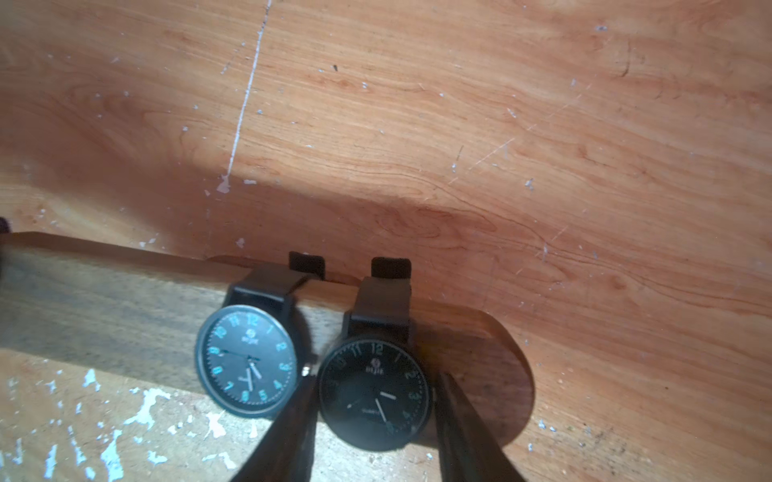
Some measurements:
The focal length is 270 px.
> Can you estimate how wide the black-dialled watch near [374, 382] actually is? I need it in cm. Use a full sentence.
To grasp the black-dialled watch near [374, 382], the gripper must open about 3.1 cm.
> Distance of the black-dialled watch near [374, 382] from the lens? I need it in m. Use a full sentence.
The distance from the camera to the black-dialled watch near [374, 382] is 0.092 m.
